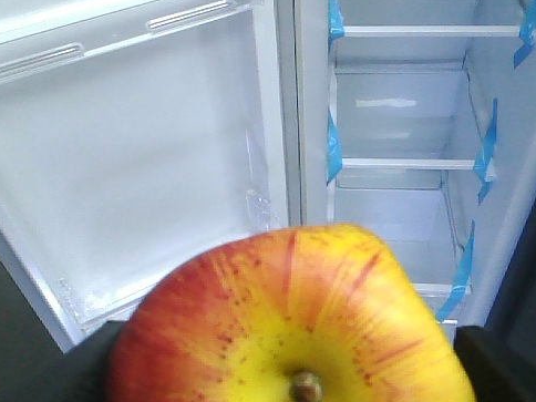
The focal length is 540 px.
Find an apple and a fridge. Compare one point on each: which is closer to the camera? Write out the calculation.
Apple: at (287, 375), depth ≈ 9.9 cm
Fridge: at (138, 124), depth ≈ 58.4 cm
Comparison: 9.9 < 58.4
Closer: apple
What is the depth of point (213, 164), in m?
0.674
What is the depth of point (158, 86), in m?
0.568
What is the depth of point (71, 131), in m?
0.546
